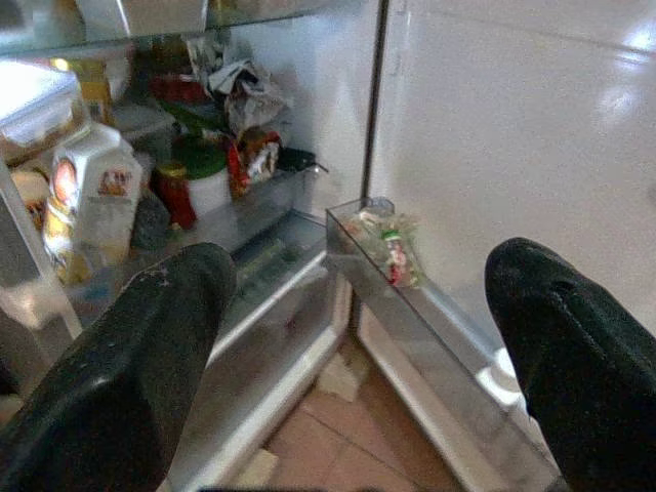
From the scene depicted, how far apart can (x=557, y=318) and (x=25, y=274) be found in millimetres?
334

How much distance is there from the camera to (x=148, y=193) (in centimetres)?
53.5

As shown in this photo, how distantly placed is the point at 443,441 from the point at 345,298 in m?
0.33

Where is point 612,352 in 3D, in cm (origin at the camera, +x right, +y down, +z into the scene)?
(4.1, 1.6, 6.2)

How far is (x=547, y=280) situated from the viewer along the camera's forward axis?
0.08 metres

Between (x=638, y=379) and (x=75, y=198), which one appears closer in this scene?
(x=638, y=379)

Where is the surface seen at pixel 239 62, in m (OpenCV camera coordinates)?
(-0.143, -0.275, 0.628)

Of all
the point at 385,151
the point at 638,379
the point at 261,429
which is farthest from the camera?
the point at 261,429

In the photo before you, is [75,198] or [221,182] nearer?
[75,198]

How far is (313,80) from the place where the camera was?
26.58 inches

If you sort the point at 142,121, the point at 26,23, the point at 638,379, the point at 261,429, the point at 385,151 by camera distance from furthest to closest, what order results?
the point at 261,429 → the point at 385,151 → the point at 142,121 → the point at 26,23 → the point at 638,379

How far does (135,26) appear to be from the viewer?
0.41m

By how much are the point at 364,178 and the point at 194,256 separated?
2.093 feet

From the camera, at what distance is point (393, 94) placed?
0.61 metres

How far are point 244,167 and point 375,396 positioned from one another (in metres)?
0.58

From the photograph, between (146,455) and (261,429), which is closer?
(146,455)

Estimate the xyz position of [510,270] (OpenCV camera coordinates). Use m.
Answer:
(0.039, 0.006, 0.092)

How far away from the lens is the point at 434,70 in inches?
22.40

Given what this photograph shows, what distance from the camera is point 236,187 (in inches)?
25.56

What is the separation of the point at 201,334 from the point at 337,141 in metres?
0.65

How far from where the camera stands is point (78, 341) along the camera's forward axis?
2.45 inches

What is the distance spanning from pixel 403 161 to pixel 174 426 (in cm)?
61.9

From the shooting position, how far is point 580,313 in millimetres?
69
